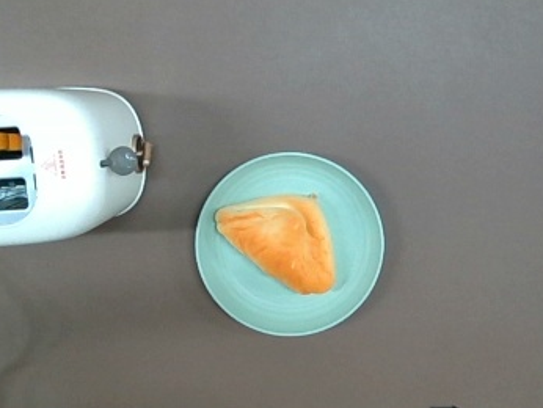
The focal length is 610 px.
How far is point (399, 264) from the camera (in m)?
0.666
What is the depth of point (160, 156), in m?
0.650
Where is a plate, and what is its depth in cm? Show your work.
Position in the image: (250, 297)
Edge pixels: (195, 244), (383, 244)
Apparent size = 383 - 195 = 188 px
Actual size ≈ 20.1 cm
Distance from the camera = focal length * actual size / apparent size = 610 * 20.1 / 188 = 65.2 cm
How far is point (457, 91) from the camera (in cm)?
63.9
